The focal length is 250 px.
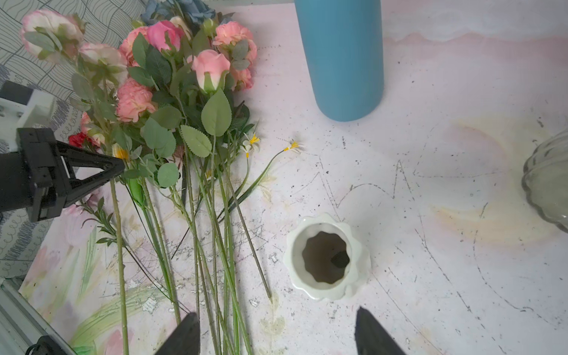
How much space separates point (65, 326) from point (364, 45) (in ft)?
2.106

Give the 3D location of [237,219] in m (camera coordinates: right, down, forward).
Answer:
(-0.074, 0.062, 0.393)

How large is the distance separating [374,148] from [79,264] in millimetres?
577

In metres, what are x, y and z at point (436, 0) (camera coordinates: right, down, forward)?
(0.236, -0.255, 0.401)

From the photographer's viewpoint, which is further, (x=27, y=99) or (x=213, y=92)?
(x=213, y=92)

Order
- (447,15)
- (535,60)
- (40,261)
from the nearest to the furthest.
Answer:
(535,60), (447,15), (40,261)

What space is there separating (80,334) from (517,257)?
0.649 meters

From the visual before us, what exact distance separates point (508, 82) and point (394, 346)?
0.392 meters

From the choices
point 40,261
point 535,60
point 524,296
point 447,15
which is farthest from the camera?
point 40,261

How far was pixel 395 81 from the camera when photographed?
37.9 centimetres

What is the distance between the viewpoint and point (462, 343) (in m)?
0.264

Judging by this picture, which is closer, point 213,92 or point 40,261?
point 213,92

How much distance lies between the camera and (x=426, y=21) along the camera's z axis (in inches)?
15.53

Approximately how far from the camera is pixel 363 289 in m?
0.308

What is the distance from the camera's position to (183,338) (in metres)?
0.077

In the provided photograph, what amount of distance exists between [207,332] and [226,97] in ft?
1.106

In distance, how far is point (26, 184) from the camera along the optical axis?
0.246m

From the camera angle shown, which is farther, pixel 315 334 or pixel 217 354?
pixel 217 354

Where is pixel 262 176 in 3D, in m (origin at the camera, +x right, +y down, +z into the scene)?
(-0.036, -0.001, 0.398)

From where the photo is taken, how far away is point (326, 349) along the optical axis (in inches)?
11.81

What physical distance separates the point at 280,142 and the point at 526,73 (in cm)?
32.9

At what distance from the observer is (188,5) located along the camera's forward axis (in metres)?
0.443

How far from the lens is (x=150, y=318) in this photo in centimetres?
38.8
